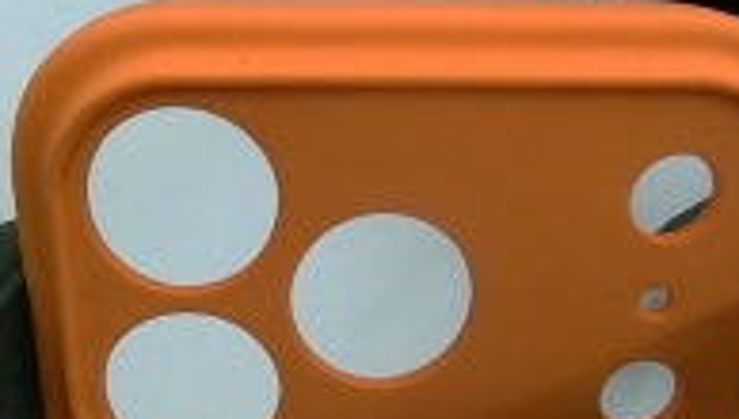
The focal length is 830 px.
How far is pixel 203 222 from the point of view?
0.320m

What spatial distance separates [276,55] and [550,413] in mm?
44

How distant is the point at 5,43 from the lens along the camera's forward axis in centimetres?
33.7

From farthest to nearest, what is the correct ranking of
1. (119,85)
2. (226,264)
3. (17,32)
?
1. (17,32)
2. (226,264)
3. (119,85)

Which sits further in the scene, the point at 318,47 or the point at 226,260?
the point at 226,260

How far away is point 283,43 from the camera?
0.229 feet

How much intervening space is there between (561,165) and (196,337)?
235 millimetres

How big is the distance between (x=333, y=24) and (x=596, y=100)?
2.3 centimetres

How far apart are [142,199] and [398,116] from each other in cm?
26.0

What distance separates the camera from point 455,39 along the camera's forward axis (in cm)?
7.1

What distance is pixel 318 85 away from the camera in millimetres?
70

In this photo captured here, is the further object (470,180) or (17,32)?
(17,32)

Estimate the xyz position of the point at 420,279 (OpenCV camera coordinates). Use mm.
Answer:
(20, 29, 342)

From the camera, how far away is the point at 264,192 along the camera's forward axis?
0.341 m

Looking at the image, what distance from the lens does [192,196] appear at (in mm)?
325

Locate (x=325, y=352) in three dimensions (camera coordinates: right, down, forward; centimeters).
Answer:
(-1.7, 5.3, 30.6)

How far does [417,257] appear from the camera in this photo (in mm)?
349

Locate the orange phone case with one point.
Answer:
(417, 344)
